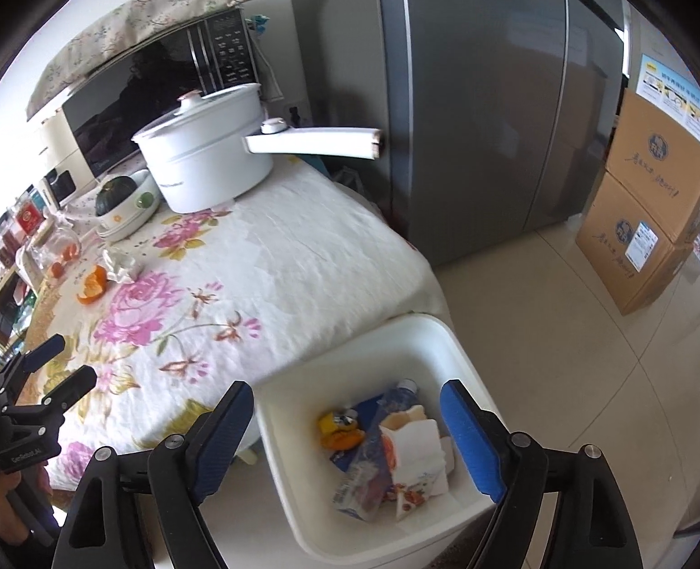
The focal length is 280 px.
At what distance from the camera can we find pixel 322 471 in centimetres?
33.0

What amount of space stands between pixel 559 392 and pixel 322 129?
2.179 ft

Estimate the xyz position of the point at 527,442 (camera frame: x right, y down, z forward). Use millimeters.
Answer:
(56, 48, 64)

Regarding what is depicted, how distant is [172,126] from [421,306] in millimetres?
399

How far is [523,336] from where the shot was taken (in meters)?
0.539

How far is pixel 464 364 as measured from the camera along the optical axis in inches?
10.33

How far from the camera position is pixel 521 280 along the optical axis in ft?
2.088

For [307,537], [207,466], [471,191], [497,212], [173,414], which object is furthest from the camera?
[497,212]

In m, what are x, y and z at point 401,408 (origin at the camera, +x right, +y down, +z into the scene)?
(0.078, 0.185, 0.384)

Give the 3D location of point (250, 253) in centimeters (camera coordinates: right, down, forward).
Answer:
(-12.4, -4.0, 33.1)

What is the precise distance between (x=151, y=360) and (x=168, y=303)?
0.078 m

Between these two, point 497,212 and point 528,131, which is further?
point 497,212

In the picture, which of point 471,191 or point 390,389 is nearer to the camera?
point 390,389

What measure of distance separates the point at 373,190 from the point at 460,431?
57.5 centimetres

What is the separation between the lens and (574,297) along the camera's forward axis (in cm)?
59.0

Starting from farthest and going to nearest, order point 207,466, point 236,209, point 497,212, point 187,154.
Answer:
point 497,212 > point 236,209 > point 187,154 > point 207,466

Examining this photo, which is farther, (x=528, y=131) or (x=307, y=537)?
(x=528, y=131)

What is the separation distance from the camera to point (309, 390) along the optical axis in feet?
1.115

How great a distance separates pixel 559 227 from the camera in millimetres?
773

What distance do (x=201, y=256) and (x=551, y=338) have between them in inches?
28.53

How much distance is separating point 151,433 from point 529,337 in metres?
0.700

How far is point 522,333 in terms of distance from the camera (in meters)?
0.545

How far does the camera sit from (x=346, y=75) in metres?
0.464
